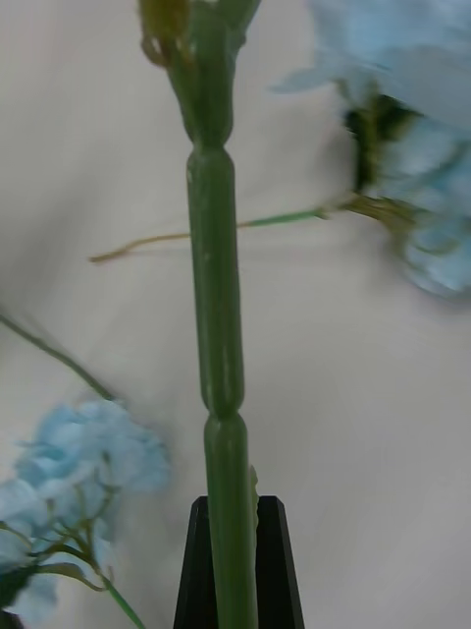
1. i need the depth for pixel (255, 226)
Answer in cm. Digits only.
26.7
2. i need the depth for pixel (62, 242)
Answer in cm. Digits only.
34.7
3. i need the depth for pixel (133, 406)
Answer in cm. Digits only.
30.1
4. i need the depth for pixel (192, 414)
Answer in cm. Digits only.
27.9
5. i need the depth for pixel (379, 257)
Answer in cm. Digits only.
23.2
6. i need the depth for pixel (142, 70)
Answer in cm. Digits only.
31.9
